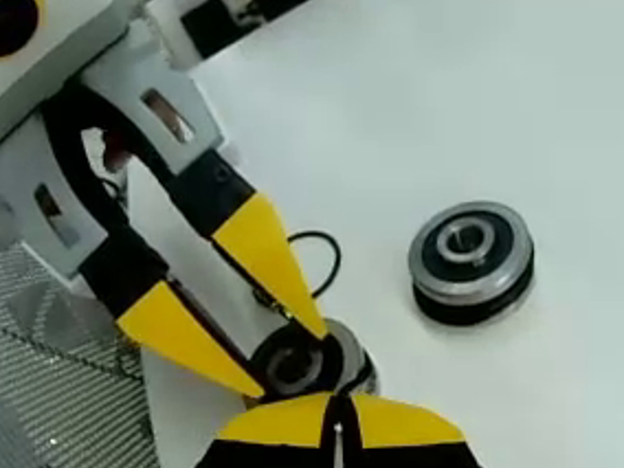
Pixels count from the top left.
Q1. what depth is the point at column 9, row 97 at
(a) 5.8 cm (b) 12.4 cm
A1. b

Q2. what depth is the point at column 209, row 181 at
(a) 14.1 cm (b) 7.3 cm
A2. a

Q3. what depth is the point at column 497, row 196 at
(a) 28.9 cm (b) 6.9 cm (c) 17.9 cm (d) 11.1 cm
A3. c

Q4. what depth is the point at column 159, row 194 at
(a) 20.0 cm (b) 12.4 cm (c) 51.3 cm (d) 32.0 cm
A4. d

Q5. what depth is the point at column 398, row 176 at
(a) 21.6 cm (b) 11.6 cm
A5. a

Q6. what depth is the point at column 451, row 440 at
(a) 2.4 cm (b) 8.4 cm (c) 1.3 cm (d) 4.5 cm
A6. b

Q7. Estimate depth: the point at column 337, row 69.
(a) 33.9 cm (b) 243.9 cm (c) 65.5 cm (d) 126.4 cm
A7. a

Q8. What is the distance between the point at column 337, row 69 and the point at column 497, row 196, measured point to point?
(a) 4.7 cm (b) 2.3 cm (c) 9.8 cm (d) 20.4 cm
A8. d

